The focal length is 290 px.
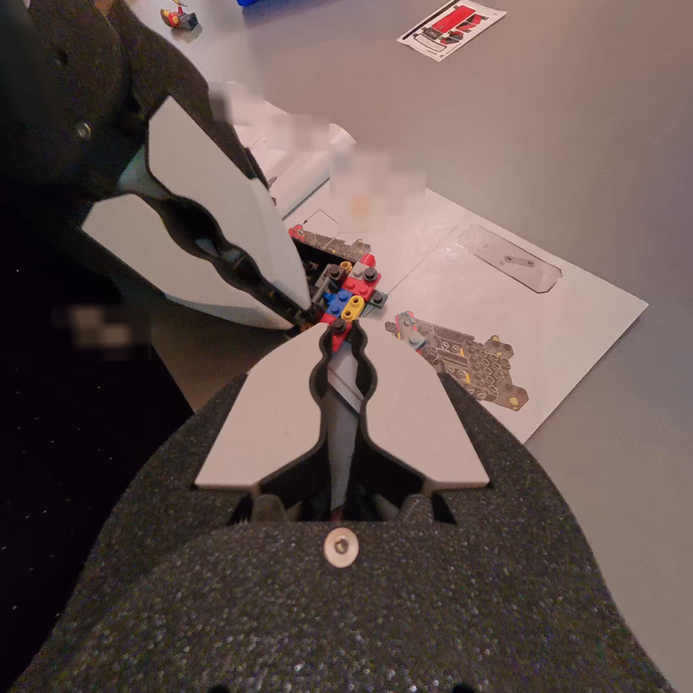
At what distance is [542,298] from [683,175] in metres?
0.103

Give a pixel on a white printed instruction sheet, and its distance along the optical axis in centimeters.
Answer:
(525,311), 14.5 centimeters

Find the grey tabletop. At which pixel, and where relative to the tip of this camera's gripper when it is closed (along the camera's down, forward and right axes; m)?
(487, 123), offset (-0.138, 0.049, 0.095)

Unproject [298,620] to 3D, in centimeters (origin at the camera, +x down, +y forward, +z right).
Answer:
(4.0, 4.2, -0.7)

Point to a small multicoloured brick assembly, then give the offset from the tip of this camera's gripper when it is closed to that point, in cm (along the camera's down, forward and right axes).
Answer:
[350,290], offset (-2.0, 1.3, 0.3)

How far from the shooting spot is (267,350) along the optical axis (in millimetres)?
169

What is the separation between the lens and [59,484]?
0.499 feet

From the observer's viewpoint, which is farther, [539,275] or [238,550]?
[539,275]

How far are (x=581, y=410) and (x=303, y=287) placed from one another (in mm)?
134

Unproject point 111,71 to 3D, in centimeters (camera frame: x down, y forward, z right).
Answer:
(-9.9, 10.4, -8.4)

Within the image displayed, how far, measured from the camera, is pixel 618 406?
0.124 meters

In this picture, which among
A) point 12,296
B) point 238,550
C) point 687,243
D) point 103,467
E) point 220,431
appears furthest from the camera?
point 12,296

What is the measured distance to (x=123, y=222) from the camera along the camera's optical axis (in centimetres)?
11.9

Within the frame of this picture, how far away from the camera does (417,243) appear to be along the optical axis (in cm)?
17.2

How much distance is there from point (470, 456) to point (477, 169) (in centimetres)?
18.5

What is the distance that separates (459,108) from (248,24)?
273mm

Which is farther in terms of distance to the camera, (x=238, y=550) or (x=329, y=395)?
(x=329, y=395)

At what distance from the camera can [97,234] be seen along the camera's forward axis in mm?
120

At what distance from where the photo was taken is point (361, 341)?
0.116 metres

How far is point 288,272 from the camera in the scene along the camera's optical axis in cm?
12.7
